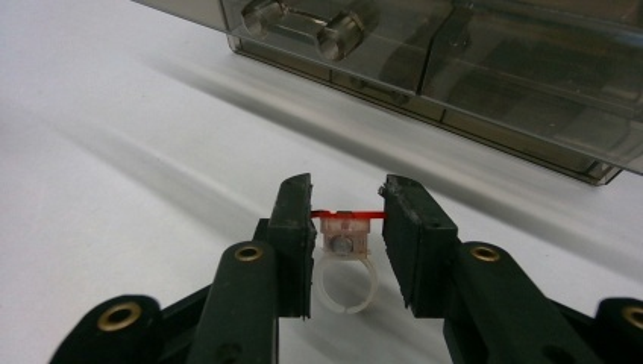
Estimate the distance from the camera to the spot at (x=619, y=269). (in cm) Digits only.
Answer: 13
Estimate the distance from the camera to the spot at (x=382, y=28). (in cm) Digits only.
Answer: 8
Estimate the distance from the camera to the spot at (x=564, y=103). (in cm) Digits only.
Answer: 7
